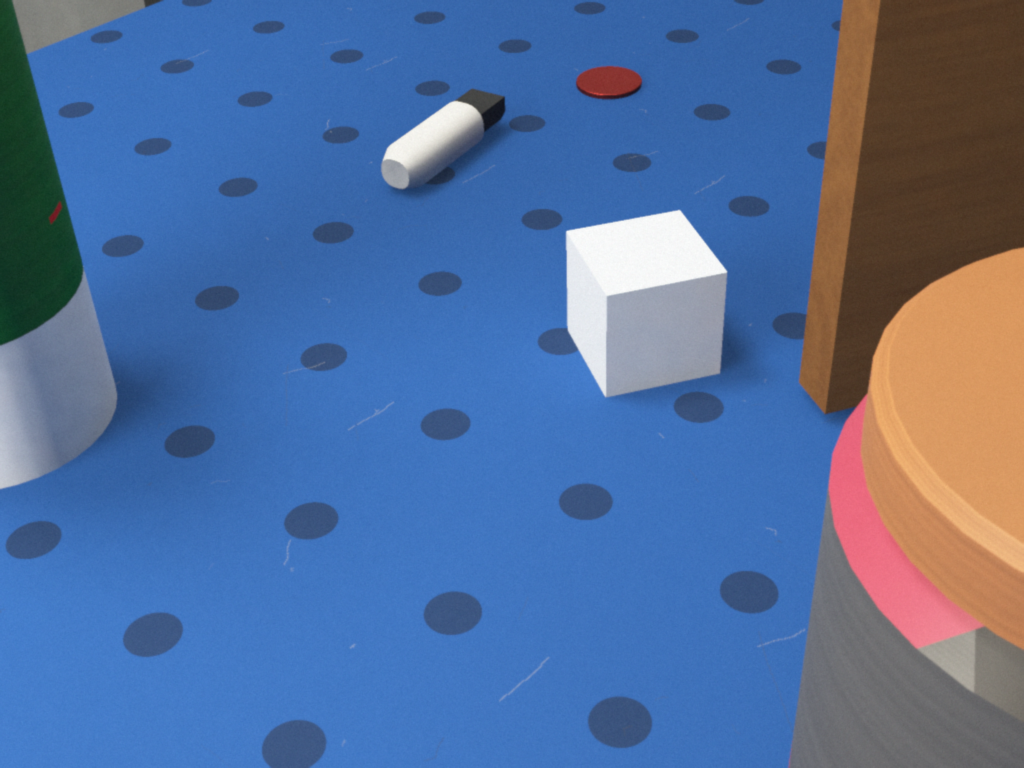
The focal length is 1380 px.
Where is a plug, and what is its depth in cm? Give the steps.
Location: (441, 139)
Endpoints: (429, 117), (458, 156)
Size in pixels = √((458 − 429)² + (156 − 117)²) = 49 px
Physical size ≈ 1.6 cm
Depth = focal length × physical size ÷ size in pixels = 1380 × 1.6 ÷ 49 = 45.1 cm
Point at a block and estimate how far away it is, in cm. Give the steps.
Location: (645, 302)
Endpoints: (632, 219), (662, 384)
Size in pixels = √((662 − 632)² + (384 − 219)²) = 168 px
Physical size ≈ 4.5 cm
Depth = focal length × physical size ÷ size in pixels = 1380 × 4.5 ÷ 168 = 37.0 cm
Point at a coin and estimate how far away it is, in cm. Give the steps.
Location: (609, 82)
Endpoints: (576, 83), (641, 83)
Size in pixels = 641 − 576 = 65 px
Physical size ≈ 2.4 cm
Depth = focal length × physical size ÷ size in pixels = 1380 × 2.4 ÷ 65 = 51.0 cm
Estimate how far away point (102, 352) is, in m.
0.35
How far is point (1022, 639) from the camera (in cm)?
15.9
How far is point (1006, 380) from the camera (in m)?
0.18
